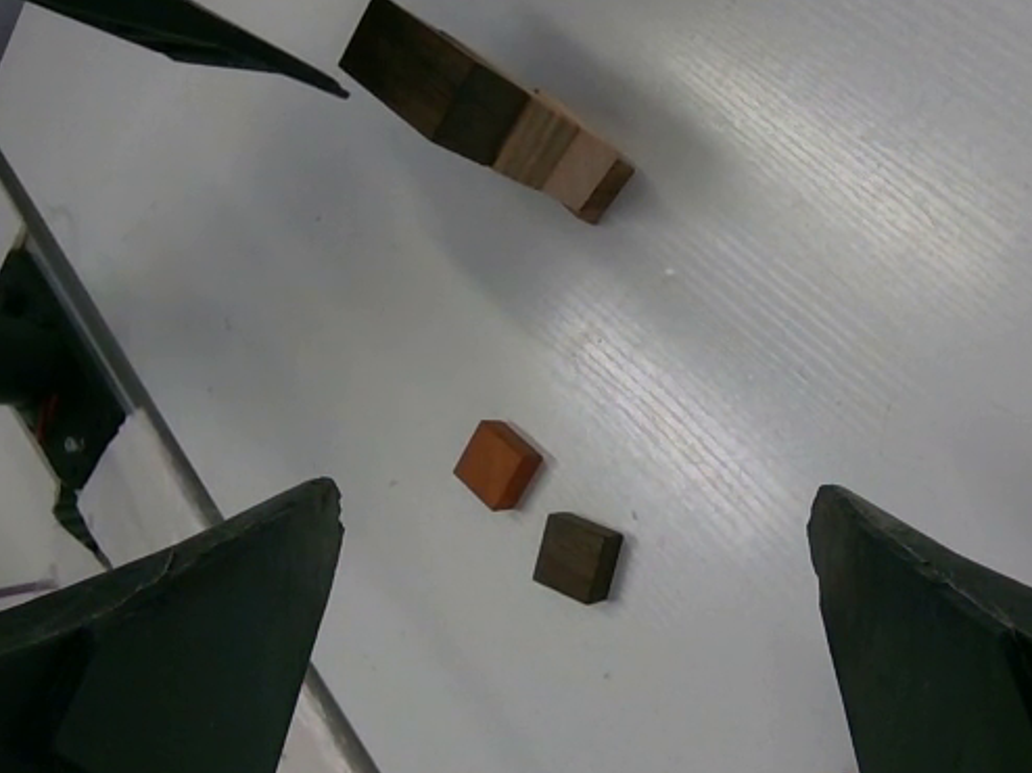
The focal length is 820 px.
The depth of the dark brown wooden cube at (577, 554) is 0.335 m.
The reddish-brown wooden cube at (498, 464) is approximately 0.033 m in width.
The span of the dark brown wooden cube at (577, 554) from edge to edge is 0.032 m.
